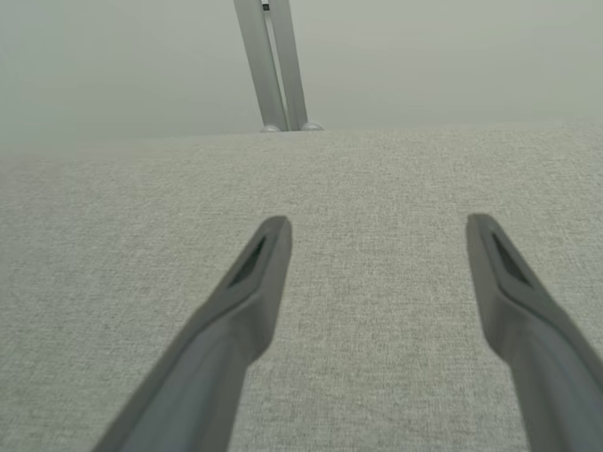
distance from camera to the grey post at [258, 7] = 24 inches
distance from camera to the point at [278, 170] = 13 inches
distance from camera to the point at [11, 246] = 12 inches
